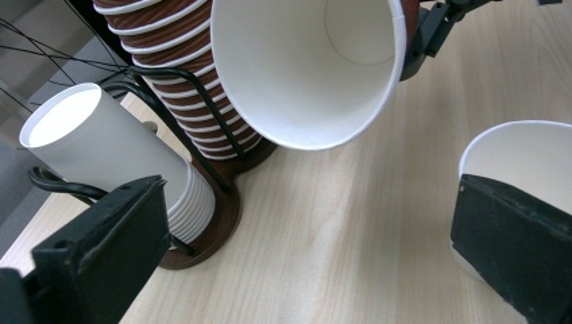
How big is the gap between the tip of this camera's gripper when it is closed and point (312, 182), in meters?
0.163

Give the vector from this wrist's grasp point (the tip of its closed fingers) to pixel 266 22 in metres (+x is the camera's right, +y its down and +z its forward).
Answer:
(-0.020, -0.082, 0.042)

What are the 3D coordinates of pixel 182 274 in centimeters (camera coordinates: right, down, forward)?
(-9.0, 9.8, 25.5)

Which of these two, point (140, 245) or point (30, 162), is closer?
point (140, 245)

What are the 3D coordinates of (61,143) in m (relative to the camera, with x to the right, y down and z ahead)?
(-0.125, -0.010, 0.161)

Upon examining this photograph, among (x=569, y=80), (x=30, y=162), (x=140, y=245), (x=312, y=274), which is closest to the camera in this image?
(x=140, y=245)

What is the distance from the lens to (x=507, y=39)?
32.0 cm

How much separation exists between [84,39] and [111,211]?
5.784 ft

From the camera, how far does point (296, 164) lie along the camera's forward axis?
29.2 centimetres

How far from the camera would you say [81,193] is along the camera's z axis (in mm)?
163

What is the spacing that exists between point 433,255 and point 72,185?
24.0 cm

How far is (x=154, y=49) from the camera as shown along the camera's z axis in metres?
0.203

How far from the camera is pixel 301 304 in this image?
0.711 ft

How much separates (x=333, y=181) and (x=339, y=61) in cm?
11.8

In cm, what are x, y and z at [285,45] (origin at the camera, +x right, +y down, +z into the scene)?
(0.0, -6.7, 16.8)

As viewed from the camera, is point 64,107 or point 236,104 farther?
point 64,107

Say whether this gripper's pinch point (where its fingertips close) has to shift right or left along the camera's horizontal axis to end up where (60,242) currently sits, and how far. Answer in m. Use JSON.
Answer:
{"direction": "left", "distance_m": 0.052}

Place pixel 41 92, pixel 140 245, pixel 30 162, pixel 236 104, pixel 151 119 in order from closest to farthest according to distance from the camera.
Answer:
1. pixel 140 245
2. pixel 236 104
3. pixel 151 119
4. pixel 41 92
5. pixel 30 162

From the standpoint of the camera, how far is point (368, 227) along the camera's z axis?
23.7 cm

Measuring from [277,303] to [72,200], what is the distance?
0.937ft

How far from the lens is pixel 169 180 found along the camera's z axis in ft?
0.717

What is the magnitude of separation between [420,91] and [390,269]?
190 millimetres

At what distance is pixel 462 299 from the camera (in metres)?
0.193

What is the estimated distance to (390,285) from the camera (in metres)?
0.209

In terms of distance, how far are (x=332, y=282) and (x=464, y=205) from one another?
0.163m

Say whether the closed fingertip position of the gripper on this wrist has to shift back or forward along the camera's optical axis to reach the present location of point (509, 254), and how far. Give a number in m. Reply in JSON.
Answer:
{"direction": "back", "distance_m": 0.047}

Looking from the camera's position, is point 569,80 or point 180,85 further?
point 569,80
